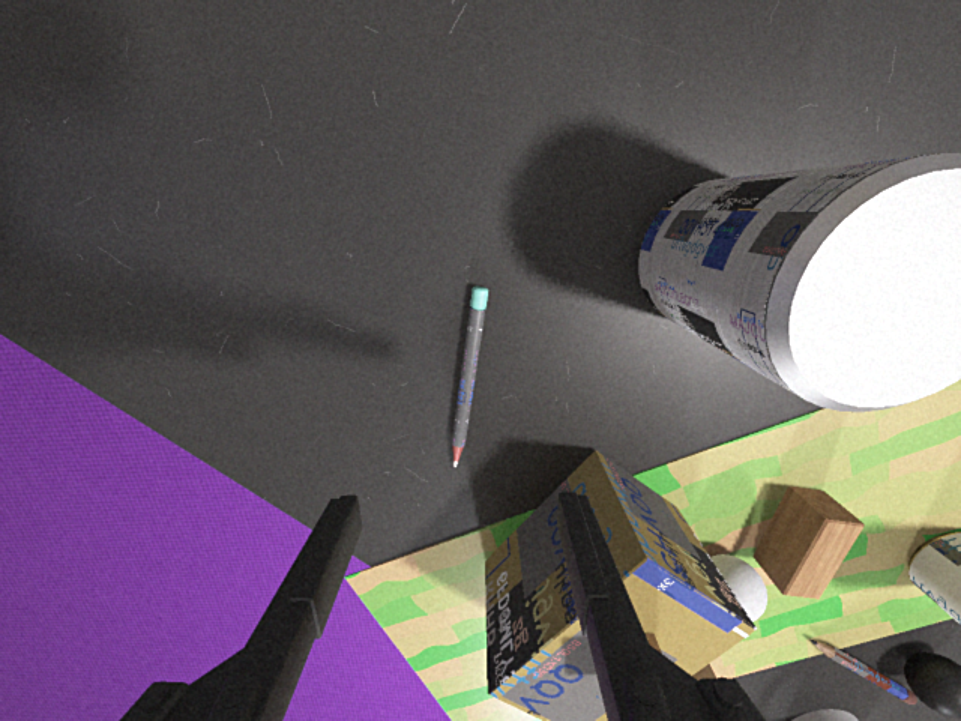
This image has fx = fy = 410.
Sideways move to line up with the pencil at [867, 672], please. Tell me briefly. Something like 308 millimeters right.
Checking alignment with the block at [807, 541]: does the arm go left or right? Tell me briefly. Right!
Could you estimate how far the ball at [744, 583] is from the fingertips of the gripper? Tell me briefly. My estimate: 229 millimeters.
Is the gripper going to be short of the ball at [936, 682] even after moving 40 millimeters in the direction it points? yes
